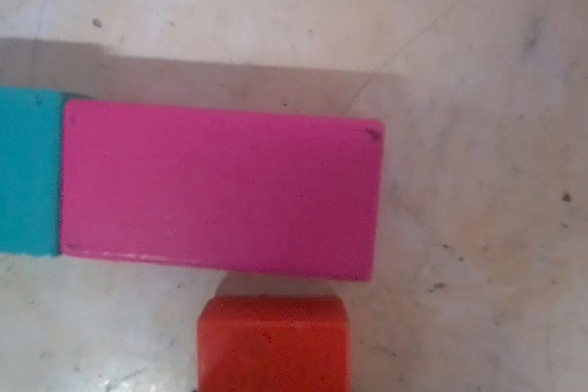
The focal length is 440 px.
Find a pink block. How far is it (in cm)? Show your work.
Pixel: (225, 189)
Edge pixels: (62, 179), (377, 201)
Apparent size = √((377 − 62)² + (201 − 179)²) = 316 px
True size ≈ 5.9 cm
Distance = focal length × true size ÷ apparent size = 440 × 5.9 ÷ 316 = 8.2 cm
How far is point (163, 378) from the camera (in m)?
0.101
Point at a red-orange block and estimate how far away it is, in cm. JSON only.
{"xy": [273, 344], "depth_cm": 8.2}
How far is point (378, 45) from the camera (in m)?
0.092
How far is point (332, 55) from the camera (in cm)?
9.3
